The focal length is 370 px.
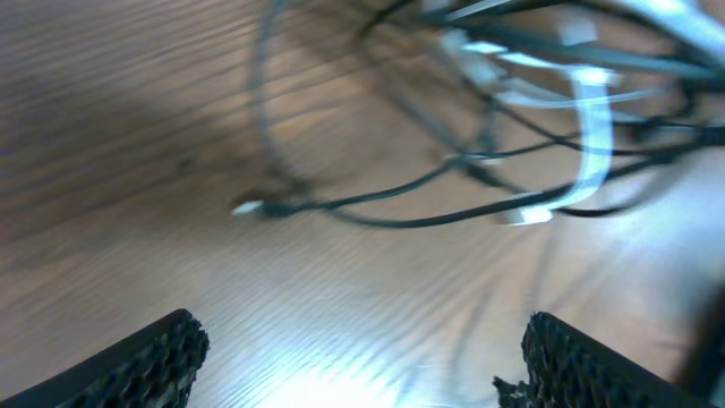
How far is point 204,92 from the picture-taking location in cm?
24.3

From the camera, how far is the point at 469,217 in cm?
29.8

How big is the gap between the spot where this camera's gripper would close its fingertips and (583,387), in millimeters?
50

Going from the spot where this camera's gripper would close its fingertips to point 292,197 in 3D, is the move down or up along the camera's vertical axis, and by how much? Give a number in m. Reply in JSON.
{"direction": "up", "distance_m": 0.038}

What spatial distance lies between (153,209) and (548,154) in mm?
326

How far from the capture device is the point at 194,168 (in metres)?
0.231

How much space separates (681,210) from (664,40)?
21.6 cm

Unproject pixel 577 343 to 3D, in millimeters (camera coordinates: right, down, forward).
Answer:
(44, 29, 76)

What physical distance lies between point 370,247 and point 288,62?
147 millimetres

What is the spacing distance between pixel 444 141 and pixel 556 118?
0.135 m

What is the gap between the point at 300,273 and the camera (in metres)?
0.242

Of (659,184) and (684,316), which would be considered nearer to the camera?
(684,316)

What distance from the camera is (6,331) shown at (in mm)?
185

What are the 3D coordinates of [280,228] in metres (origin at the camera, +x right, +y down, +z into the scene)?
(-0.056, 0.016, 0.243)

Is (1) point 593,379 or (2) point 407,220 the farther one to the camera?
(2) point 407,220

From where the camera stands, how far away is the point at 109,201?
0.212 m

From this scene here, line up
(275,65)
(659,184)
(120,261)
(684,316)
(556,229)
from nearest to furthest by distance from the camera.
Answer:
(120,261) < (275,65) < (556,229) < (684,316) < (659,184)

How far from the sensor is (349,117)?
277 millimetres

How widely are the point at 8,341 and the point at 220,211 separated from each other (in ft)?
0.394

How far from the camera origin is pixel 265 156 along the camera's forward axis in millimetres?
249

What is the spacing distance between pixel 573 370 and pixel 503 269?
0.236 m

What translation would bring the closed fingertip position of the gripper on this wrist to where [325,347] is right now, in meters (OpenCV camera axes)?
(-0.025, 0.059, 0.144)

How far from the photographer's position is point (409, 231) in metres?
0.276

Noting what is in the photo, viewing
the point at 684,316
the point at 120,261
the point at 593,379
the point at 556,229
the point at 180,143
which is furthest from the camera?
the point at 684,316

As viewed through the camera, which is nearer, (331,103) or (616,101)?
(331,103)

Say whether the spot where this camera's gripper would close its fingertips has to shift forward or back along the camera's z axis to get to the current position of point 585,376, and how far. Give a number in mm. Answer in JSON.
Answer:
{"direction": "back", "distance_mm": 23}

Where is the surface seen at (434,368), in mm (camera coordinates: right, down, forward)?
(49, 118, 262)
